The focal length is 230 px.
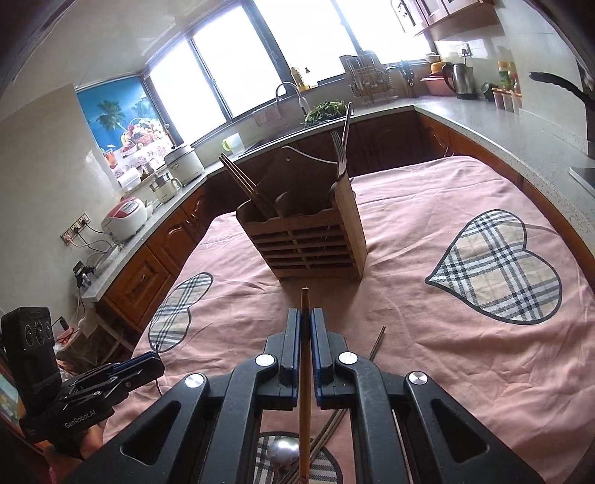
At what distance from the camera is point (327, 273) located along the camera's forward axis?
1.071ft

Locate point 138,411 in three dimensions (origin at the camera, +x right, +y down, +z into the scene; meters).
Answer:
(-0.280, 0.265, 0.243)

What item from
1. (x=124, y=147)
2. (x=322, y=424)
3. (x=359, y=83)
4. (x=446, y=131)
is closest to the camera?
(x=322, y=424)

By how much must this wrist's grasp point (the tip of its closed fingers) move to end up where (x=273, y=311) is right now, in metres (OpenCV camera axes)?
(-0.043, 0.046, 0.197)

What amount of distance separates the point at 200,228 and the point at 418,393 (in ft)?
5.01

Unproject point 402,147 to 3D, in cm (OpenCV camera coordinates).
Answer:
(57.2, -61.4, 111.3)

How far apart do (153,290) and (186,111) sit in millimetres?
1934

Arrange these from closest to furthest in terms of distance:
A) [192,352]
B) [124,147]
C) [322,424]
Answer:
1. [322,424]
2. [192,352]
3. [124,147]

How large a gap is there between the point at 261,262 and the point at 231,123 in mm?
1985

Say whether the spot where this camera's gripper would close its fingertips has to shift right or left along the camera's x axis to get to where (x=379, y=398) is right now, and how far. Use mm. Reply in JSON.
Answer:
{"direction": "right", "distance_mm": 22}

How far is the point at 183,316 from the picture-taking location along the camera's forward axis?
39.1 centimetres

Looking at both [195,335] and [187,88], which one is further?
[187,88]

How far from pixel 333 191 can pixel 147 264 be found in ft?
3.72

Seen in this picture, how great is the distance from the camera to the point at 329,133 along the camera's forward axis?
1.17 metres

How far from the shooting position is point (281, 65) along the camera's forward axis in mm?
1444

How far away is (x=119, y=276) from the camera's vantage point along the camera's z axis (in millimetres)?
820

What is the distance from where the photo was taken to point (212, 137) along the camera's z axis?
182.6 cm

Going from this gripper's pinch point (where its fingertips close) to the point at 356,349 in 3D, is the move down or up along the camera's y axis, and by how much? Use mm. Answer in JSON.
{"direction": "down", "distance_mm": 67}

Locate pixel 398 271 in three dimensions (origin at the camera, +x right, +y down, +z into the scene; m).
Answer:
(0.131, 0.021, 0.291)

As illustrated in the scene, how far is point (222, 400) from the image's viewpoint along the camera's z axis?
2.49 inches

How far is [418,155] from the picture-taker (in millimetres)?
1110

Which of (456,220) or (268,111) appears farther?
(268,111)

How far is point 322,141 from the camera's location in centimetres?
120.8

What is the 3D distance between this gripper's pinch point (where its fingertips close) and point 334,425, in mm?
138

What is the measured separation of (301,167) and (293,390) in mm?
274

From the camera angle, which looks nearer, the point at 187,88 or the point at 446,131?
the point at 446,131

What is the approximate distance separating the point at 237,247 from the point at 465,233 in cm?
46.1
